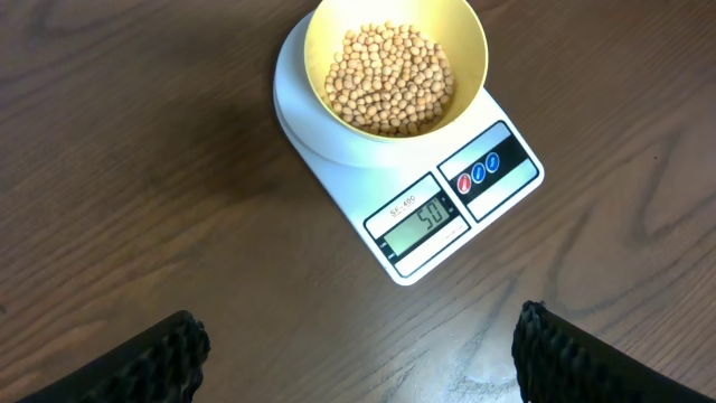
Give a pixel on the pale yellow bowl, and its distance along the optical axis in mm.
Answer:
(394, 67), 272 mm

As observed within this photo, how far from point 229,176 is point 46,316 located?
18.1 cm

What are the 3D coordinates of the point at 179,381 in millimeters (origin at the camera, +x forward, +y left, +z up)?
(85, 43, -42)

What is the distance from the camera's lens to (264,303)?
0.952 ft

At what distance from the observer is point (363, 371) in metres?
0.283

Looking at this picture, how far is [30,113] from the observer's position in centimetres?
31.2

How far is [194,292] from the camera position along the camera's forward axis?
0.291 m

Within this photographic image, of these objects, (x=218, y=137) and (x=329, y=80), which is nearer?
(x=329, y=80)

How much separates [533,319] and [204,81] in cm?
32.1

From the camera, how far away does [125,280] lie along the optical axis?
291 millimetres

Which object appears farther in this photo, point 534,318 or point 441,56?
point 441,56

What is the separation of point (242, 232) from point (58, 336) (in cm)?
16.4

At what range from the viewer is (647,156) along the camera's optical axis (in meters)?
0.312

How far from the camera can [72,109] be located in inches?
12.33

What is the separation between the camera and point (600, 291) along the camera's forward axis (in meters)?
0.295

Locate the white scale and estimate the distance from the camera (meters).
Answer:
(509, 178), 0.289 meters

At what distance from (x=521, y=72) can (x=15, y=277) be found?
45.9 cm

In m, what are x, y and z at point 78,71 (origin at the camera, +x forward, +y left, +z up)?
(0.318, 0.250, 0.116)

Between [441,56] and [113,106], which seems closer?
[441,56]
